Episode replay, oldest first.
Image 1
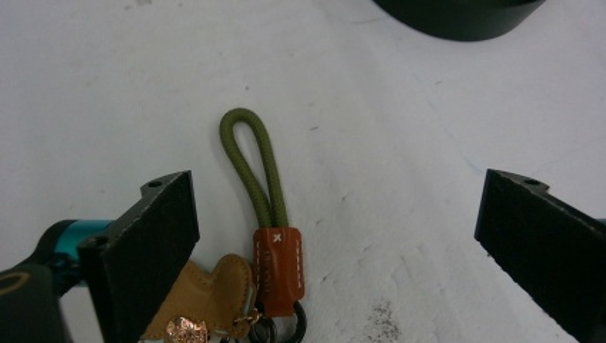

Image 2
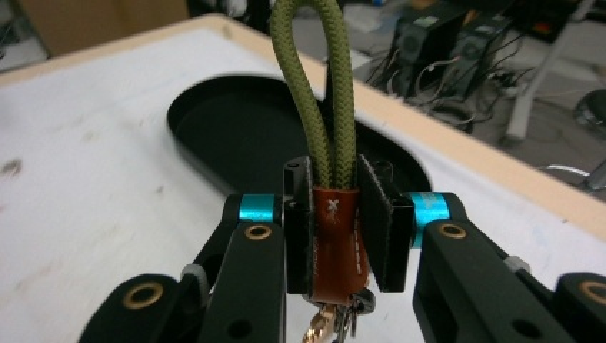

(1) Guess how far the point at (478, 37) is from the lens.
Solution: Around 138.4 cm.
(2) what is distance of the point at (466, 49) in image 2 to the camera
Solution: Around 143.9 cm.
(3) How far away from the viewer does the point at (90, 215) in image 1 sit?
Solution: Around 14.7 cm.
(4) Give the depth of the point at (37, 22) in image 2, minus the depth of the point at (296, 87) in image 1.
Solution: 116.1 cm.
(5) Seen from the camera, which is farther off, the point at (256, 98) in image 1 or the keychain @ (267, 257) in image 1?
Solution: The point at (256, 98) in image 1.
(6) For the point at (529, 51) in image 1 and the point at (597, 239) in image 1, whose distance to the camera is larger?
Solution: The point at (529, 51) in image 1.
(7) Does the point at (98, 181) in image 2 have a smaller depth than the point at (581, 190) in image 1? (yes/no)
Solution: No.
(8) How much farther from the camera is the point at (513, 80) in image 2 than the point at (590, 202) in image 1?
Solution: 150.0 cm.
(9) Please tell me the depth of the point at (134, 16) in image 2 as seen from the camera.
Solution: Around 149.7 cm.
